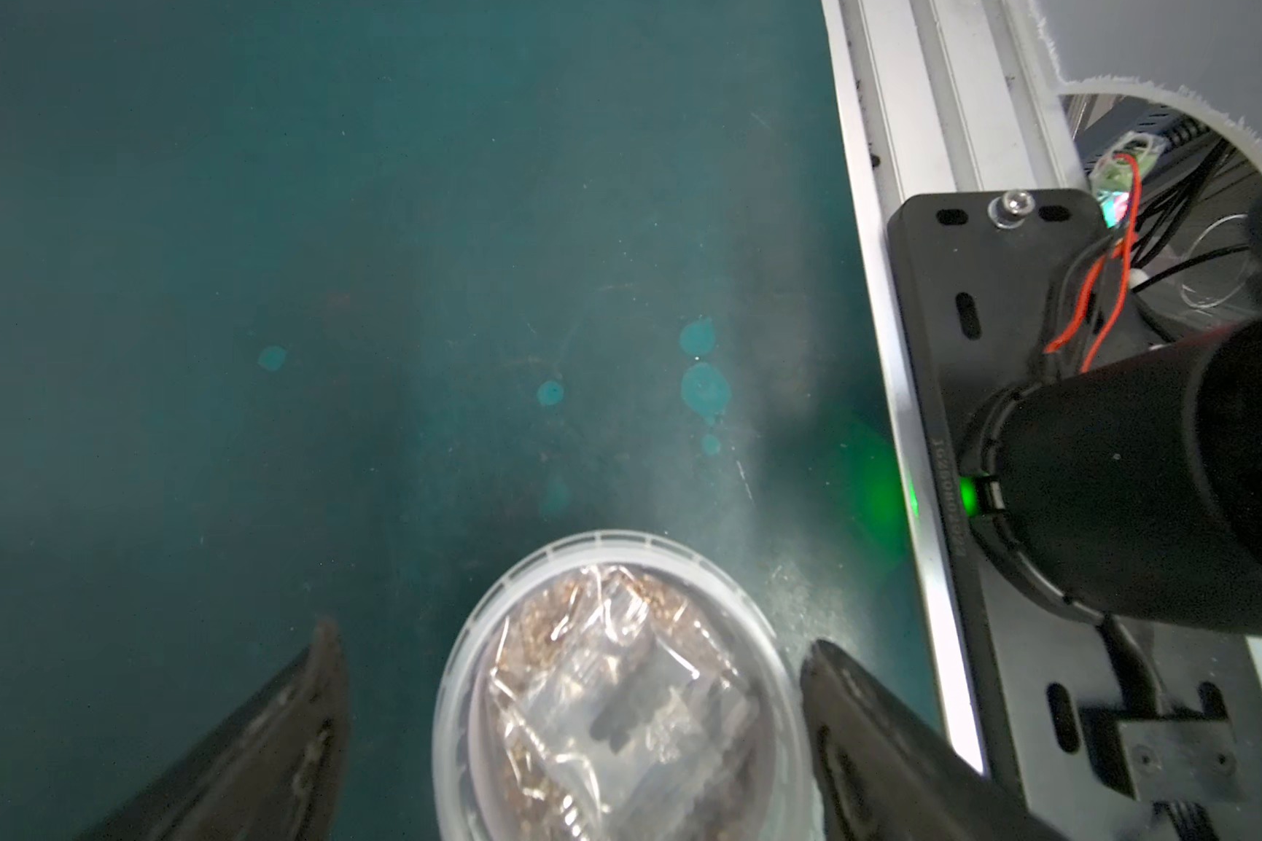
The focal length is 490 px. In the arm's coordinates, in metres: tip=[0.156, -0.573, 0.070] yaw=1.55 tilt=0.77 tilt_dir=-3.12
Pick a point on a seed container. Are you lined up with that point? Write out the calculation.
Seed container: at (622, 692)
Where the gripper would land if lowered straight down: (575, 666)
Error right in the image ≈ 0.009 m
Error up in the image ≈ -0.003 m
Image right, in the arm's axes = (cos(yaw), sin(yaw)) = (cos(1.55), sin(1.55)) = (0.021, 1.000)
Image up, in the arm's axes = (-sin(yaw), cos(yaw)) = (-1.000, 0.021)
Move = error right × image right + error up × image up = 0.009 × (0.021, 1.000) + (-0.003) × (-1.000, 0.021) = (0.003, 0.009) m
Target = tip + move = (0.156, -0.573) + (0.003, 0.009) = (0.159, -0.564) m
Length of the move = √(0.003² + 0.009²) = 0.009 m
Lined up (within 0.02 m)? 0.009 < 0.02, so yes
